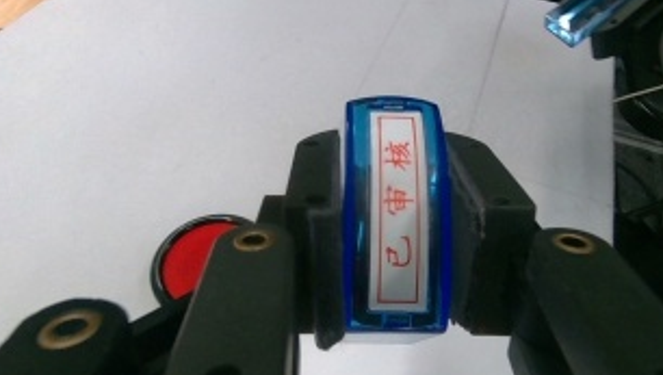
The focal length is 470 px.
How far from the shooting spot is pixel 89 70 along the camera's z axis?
38.2cm

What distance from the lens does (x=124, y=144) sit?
334mm

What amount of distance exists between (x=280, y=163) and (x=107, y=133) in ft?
0.411

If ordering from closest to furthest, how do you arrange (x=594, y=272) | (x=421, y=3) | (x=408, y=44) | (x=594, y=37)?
(x=594, y=272)
(x=594, y=37)
(x=408, y=44)
(x=421, y=3)

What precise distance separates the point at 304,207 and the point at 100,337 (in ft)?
0.127

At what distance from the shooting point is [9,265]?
273 mm

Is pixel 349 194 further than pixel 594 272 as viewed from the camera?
Yes

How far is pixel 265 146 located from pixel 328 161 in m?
0.240

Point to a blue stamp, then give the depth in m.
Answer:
(397,217), 0.098 m

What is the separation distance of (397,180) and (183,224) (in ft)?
0.724

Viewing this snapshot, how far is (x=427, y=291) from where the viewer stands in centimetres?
9.7

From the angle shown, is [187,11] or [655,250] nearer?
[655,250]

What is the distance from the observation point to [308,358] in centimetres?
24.2

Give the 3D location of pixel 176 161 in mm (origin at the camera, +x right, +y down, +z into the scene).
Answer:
(-104, -17, 326)

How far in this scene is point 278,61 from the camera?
15.68 inches

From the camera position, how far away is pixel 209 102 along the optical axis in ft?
1.194

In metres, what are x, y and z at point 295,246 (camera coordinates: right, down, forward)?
(-0.006, 0.010, 0.081)

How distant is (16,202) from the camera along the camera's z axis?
0.985 ft
